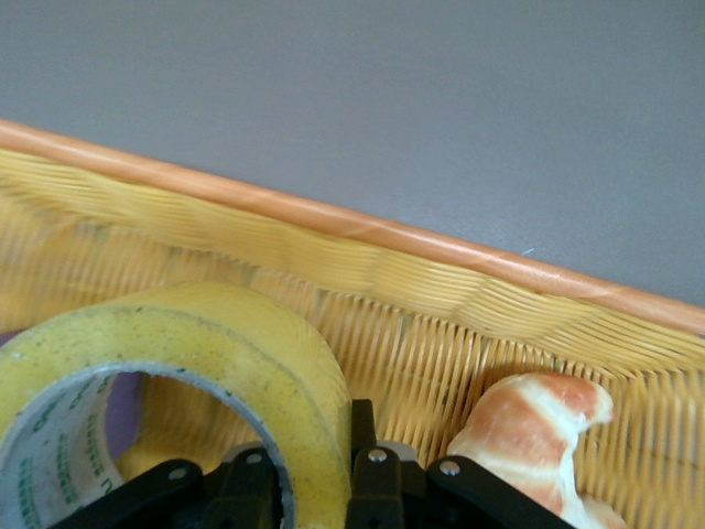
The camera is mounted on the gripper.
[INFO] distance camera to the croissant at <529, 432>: 0.190 meters.
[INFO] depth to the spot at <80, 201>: 0.204 meters.
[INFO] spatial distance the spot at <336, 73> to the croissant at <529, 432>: 0.208 meters.
